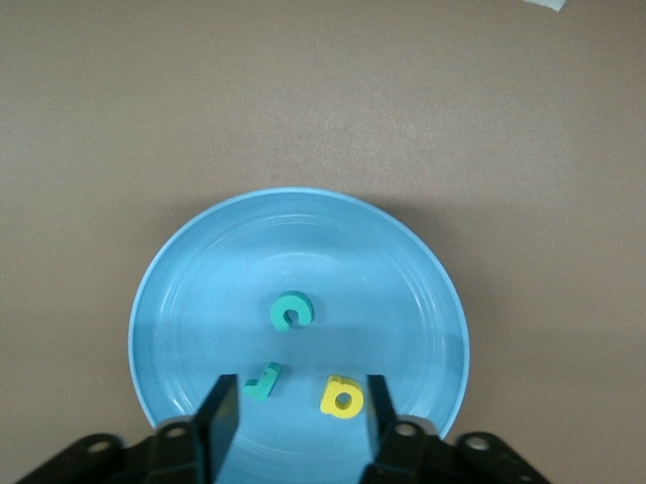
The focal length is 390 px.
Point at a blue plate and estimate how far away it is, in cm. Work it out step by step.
Pixel: (389, 317)
Endpoints: (129, 335), (466, 335)
Size in the image = 466 − 129 = 337 px
Real size ≈ 19.4 cm
Depth = focal length × real size / size in the image = 390 × 19.4 / 337 = 22.5 cm
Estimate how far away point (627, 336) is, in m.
0.240
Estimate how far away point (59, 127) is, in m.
0.239
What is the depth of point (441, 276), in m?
0.214
